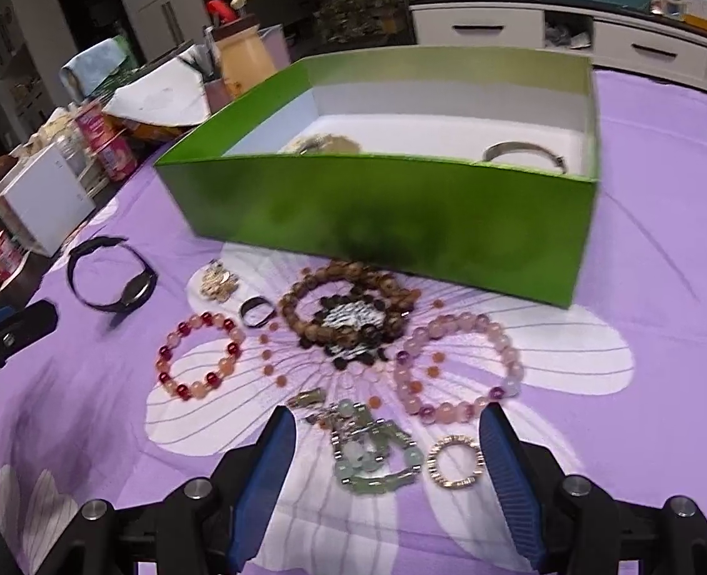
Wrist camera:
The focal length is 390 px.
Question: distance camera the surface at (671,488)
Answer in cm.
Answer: 9.6

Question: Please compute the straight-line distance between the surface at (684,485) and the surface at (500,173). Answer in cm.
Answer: 14.8

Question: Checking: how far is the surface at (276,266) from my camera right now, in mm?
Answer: 240

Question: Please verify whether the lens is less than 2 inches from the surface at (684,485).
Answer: No.

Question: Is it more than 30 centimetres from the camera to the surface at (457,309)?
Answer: No.

